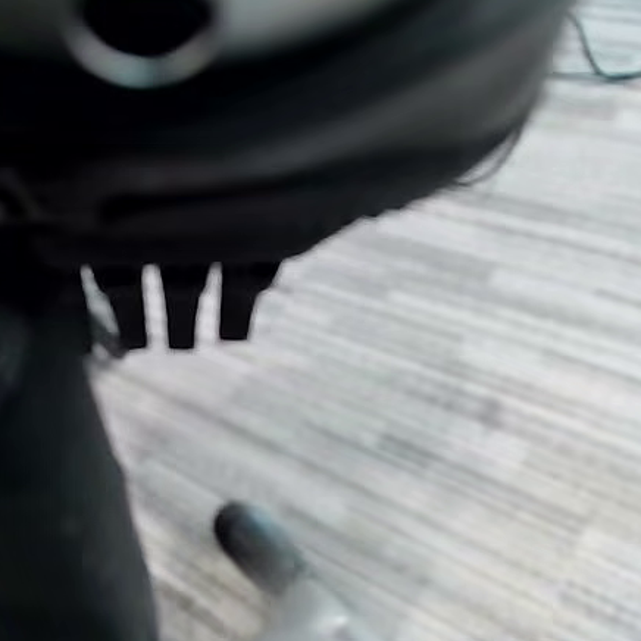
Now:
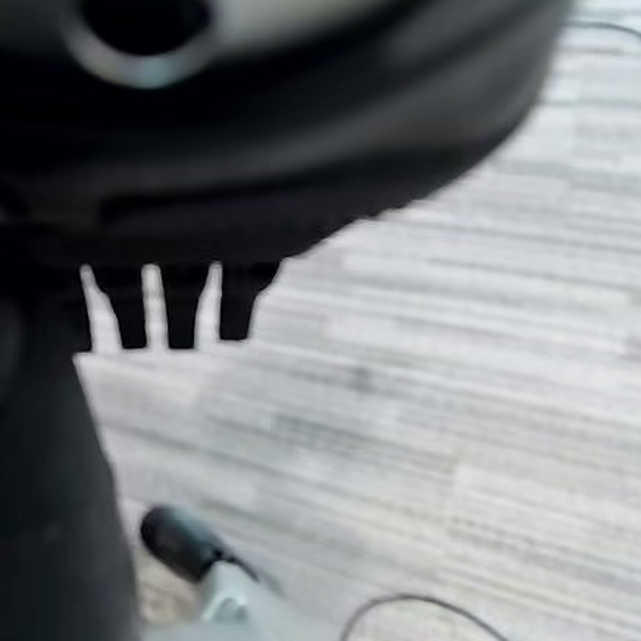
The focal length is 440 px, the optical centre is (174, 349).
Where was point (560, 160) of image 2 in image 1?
out of view
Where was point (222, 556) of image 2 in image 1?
[303, 570]
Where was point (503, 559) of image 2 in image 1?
[617, 636]
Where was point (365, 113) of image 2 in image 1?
on the gripper
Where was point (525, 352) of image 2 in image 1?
out of view
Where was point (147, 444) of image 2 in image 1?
[234, 437]
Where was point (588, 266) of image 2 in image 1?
out of view
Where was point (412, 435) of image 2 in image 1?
[537, 484]
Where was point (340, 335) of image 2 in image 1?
[468, 359]
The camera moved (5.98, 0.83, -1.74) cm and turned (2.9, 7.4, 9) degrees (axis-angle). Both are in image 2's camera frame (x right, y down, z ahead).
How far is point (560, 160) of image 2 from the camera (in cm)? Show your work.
Same point in image 1: out of view, so can't triangulate
Estimated depth ~ 58.8 cm
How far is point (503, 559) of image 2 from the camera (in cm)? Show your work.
Same point in image 1: (617, 636)
Lens distortion: too large to triangulate
Estimated depth ~ 47.1 cm
